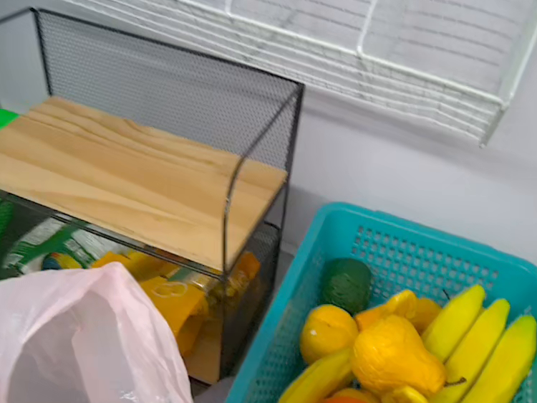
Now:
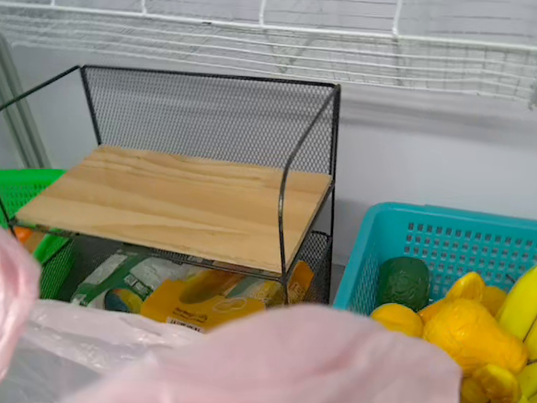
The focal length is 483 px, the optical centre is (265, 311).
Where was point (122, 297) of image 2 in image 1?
[61, 262]
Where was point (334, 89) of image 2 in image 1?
[298, 86]
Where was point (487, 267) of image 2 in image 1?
[427, 278]
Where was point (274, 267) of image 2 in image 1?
[215, 265]
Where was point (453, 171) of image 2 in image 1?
[407, 180]
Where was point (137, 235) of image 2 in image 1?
[77, 208]
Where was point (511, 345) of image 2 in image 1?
[432, 367]
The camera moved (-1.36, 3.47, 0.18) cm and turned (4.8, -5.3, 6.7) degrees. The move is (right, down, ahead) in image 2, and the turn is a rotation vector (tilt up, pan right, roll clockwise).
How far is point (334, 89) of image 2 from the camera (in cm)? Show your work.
In image 1: (298, 86)
Lens distortion: small, but non-square pixels can throw off triangulation
Depth by eye ≈ 44.6 cm
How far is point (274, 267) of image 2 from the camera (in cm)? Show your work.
In image 1: (215, 265)
Lens distortion: small
Without the rotation = (215, 265) rotated by (-4.8, 5.3, -6.7) degrees = (257, 309)
Disparity in y = 309 - 267 = 42 px
Pixels from centre = 309 - 311 = -2 px
Depth = (focal length * move down - pixels from centre * move ahead) / disparity = (483 * 3.47 - (-2) * 0.18) / 42 = (1676.01 - (-0.36)) / 42 = 1676.37 / 42 = 39.9 cm
